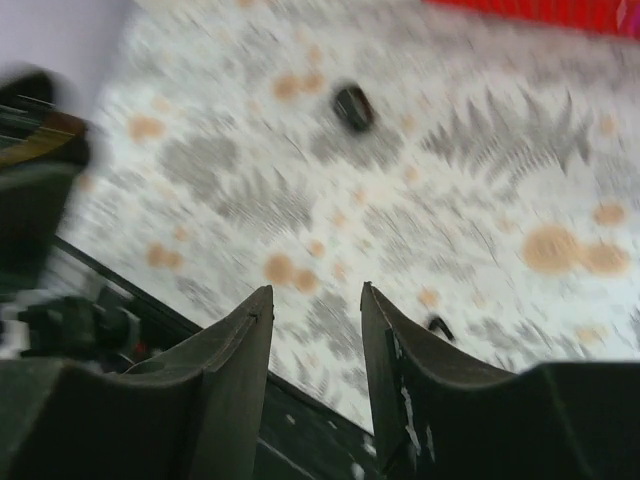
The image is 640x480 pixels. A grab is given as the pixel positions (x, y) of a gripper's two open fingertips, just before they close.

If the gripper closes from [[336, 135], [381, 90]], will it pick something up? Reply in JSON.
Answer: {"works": true}

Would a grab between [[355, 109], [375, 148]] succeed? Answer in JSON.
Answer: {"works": false, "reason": "finger_hits_object"}

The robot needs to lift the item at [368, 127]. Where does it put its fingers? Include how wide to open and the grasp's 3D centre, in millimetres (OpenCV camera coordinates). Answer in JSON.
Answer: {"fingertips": [[337, 127], [378, 98]], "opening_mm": 57, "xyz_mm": [43, -153, 457]}

